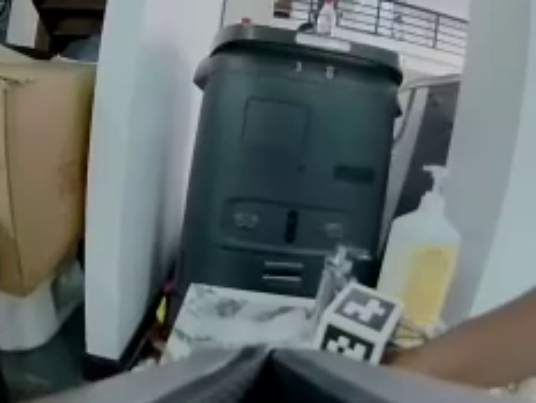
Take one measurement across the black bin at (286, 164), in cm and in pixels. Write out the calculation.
True size: about 53.1 cm
Edges: (193, 155), (388, 174)
Size in the image = sqrt((388 - 193)^2 + (174 - 155)^2) = 196 px
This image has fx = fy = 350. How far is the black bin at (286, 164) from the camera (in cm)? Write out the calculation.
Distance from the camera = focal length * true size / size in the image = 350 * 53.1 / 196 = 94.8 cm
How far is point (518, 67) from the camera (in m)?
0.558
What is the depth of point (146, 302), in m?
1.086
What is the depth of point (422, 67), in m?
5.563
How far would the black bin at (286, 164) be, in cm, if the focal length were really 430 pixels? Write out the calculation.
Distance from the camera = focal length * true size / size in the image = 430 * 53.1 / 196 = 116.5 cm
